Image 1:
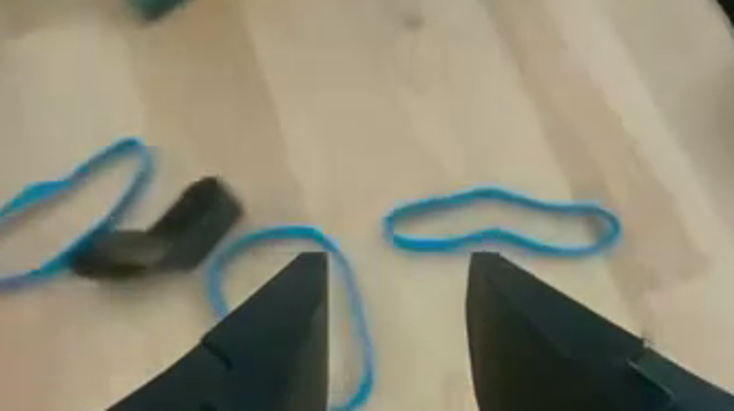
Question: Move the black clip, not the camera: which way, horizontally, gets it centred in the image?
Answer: right

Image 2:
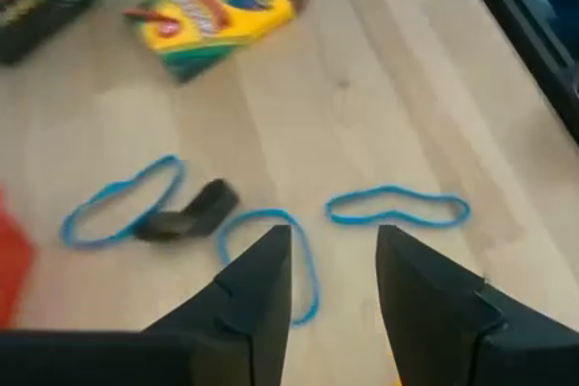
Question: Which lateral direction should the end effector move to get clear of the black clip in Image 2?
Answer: right

